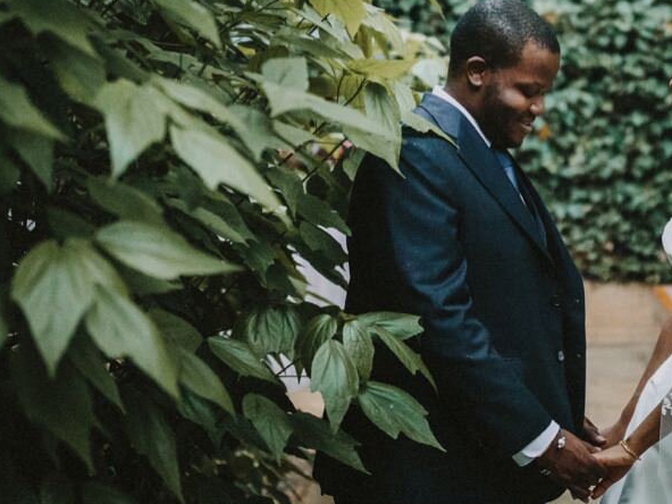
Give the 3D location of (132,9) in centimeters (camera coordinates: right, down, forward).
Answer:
(-36, -44, 196)

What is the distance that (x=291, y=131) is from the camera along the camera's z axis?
1625 millimetres

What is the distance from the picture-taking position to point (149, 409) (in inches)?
63.5

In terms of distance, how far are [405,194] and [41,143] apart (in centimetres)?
126

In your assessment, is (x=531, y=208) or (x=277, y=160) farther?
(x=531, y=208)

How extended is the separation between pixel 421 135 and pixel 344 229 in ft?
1.65

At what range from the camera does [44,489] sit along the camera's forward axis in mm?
1560

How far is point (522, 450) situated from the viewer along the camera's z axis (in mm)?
2443

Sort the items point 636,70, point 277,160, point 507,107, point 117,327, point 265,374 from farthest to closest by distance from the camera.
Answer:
point 636,70
point 507,107
point 277,160
point 265,374
point 117,327

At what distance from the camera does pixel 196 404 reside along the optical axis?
170 centimetres

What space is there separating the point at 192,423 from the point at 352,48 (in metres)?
0.80

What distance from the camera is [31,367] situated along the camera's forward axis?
52.8 inches

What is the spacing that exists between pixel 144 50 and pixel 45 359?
725mm

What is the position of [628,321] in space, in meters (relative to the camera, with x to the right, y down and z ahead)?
(2.06, 0.51, 7.27)

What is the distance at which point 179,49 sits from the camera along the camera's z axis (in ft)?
6.60

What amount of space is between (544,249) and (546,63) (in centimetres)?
48

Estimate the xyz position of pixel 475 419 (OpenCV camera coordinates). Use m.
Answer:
(0.32, 0.38, 2.45)

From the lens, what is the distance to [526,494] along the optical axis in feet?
8.43

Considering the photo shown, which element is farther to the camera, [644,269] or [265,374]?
[644,269]

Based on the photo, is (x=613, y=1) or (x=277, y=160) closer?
(x=277, y=160)

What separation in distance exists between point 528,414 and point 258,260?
35.2 inches

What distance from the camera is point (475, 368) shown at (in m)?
2.41

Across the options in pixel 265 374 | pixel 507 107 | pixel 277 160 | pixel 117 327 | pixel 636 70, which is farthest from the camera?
pixel 636 70
